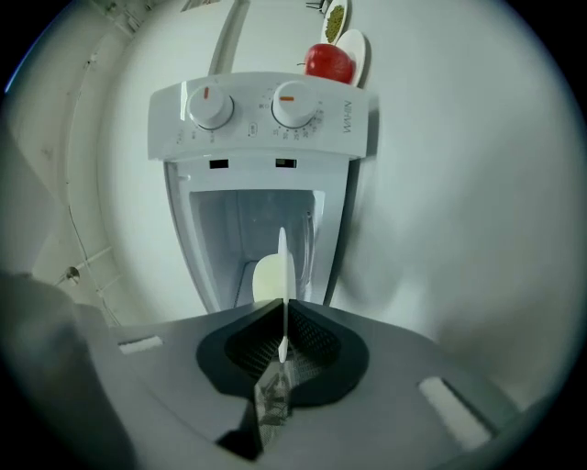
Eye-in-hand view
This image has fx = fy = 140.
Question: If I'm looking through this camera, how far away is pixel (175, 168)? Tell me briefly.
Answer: It's 13.5 centimeters away.

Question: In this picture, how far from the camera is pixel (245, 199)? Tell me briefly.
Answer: 43.6 centimeters, roughly.

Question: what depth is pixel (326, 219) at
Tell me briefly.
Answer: Maybe 20.0 centimeters.

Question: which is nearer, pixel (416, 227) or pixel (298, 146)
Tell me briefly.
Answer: Pixel (416, 227) is the nearer one.

